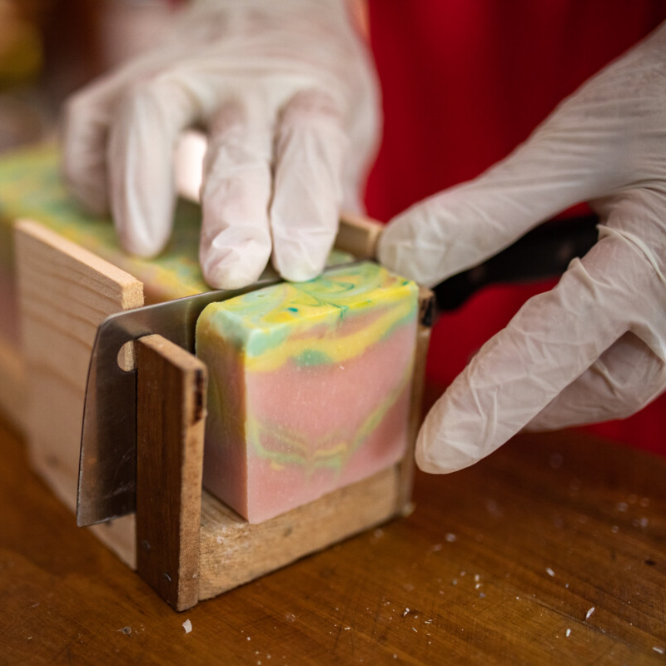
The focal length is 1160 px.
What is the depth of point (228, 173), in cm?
41.7
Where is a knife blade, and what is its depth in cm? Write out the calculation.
Pixel: (121, 400)
Edge pixels: (77, 522), (179, 299)
Apparent span = √((179 - 77)² + (522 - 299)²) = 245 px
Physical span ≈ 7.9 cm
Distance = focal length · physical span / apparent span = 1160 · 7.9 / 245 = 37.4 cm
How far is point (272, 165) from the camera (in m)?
0.43
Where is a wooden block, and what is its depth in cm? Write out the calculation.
Pixel: (66, 355)
Edge pixels: (54, 233), (129, 565)
Apparent span = √((129 - 54)² + (565 - 233)²) = 340 px
Physical span ≈ 12.3 cm
Distance = focal length · physical span / apparent span = 1160 · 12.3 / 340 = 42.0 cm
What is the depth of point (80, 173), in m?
0.46
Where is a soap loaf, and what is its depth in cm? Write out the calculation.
Pixel: (305, 387)
Edge pixels: (228, 504), (385, 270)
Apparent span = √((385 - 228)² + (504 - 270)²) = 282 px
Physical span ≈ 9.0 cm
Distance = focal length · physical span / apparent span = 1160 · 9.0 / 282 = 37.0 cm
